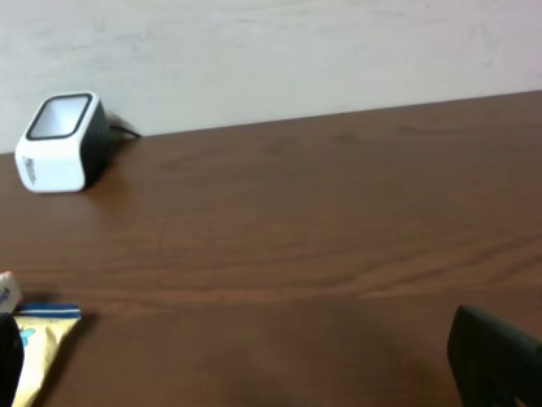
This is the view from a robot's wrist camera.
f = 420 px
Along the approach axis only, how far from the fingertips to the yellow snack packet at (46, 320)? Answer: Approx. 16.5 cm
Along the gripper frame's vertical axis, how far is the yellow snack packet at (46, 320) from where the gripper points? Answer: 13.5 cm down
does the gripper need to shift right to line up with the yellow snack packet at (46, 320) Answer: No
